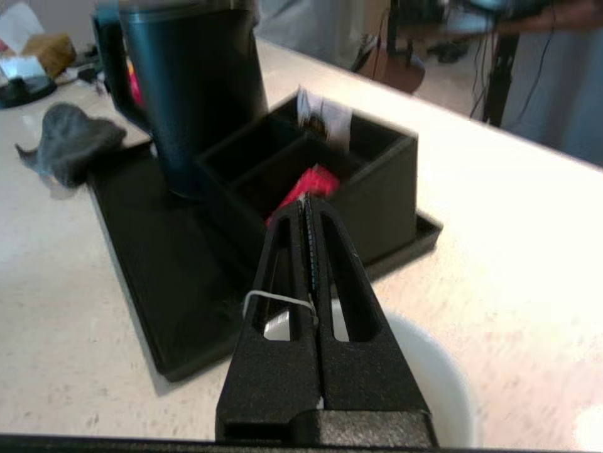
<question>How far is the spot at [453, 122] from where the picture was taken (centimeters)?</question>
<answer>50.4</answer>
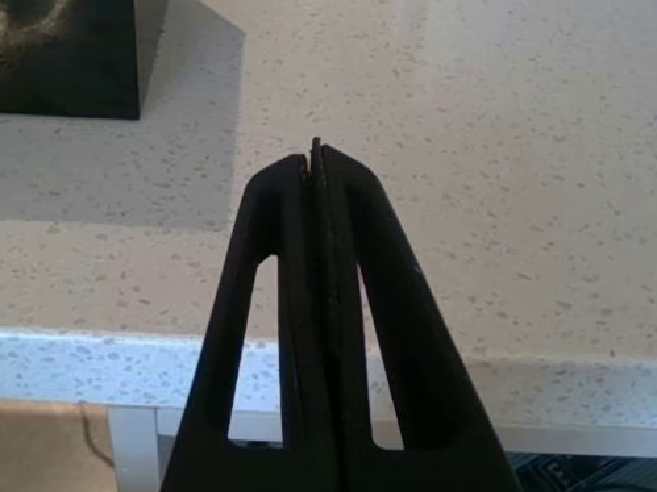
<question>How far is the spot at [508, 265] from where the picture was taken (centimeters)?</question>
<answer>31.7</answer>
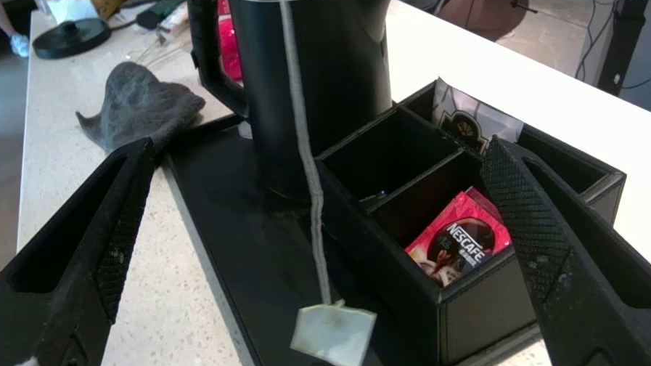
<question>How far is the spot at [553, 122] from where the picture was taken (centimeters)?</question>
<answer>47.4</answer>
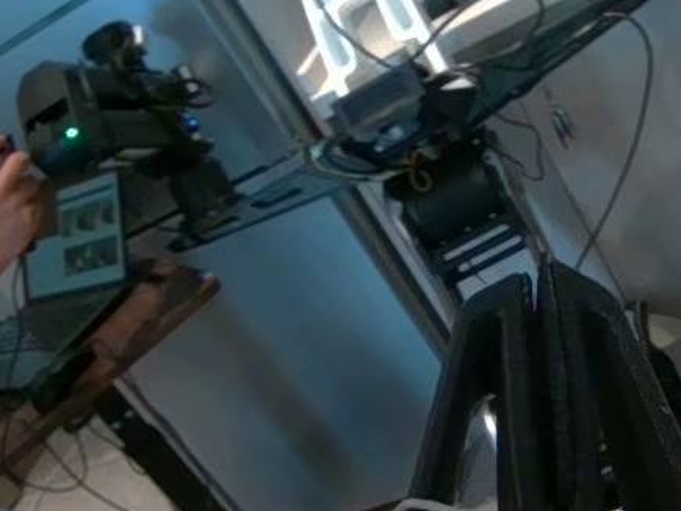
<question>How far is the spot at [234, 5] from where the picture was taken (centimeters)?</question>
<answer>165.9</answer>
